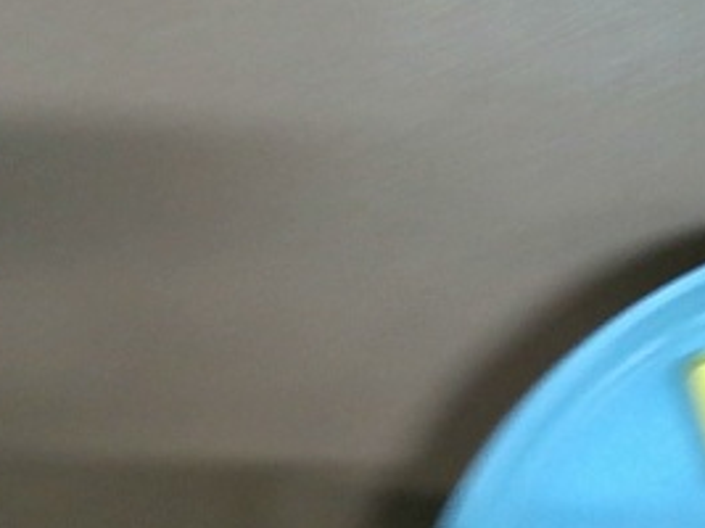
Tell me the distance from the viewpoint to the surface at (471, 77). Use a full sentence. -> The photo places the surface at (471, 77) at a depth of 20.8 cm.
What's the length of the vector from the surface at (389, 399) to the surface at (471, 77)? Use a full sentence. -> The segment joining the surface at (389, 399) and the surface at (471, 77) has a length of 7.0 cm.
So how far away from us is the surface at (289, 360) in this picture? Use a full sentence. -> The photo places the surface at (289, 360) at a depth of 21.7 cm.
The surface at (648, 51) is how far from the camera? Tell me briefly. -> The surface at (648, 51) is at a depth of 21.0 cm.
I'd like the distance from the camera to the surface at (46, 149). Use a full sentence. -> From the viewpoint of this photo, the surface at (46, 149) is 20.6 cm away.
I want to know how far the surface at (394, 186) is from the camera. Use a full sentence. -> In this image, the depth of the surface at (394, 186) is roughly 21.2 cm.
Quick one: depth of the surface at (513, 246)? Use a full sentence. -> The surface at (513, 246) has a depth from the camera of 21.5 cm.
